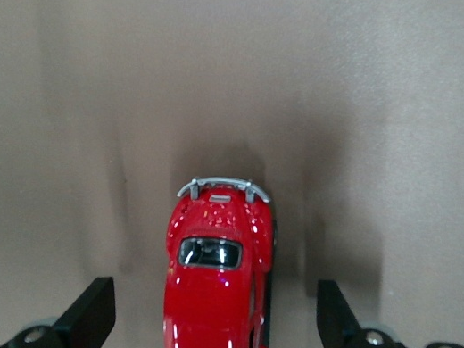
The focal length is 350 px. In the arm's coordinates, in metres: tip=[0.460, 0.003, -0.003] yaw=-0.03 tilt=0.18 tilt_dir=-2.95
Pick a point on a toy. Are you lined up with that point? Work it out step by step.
Toy: pixel (220, 233)
Spot straight below the gripper: (219, 288)
Offset right in the image ≈ 0.009 m
Offset up in the image ≈ 0.038 m
Image right, in the arm's axes = (cos(yaw), sin(yaw)) = (cos(-0.03), sin(-0.03)) = (1.000, -0.030)
Image up, in the arm's axes = (-sin(yaw), cos(yaw)) = (0.030, 1.000)
Move = offset right × image right + offset up × image up = 0.009 × (1.000, -0.030) + 0.038 × (0.030, 1.000) = (0.010, 0.038) m
New position = tip + move = (0.460, 0.003) + (0.010, 0.038) = (0.470, 0.041) m
Distance to move = √(0.010² + 0.038²) = 0.039 m
Lined up (within 0.02 m)? 0.039 ≥ 0.02, so no
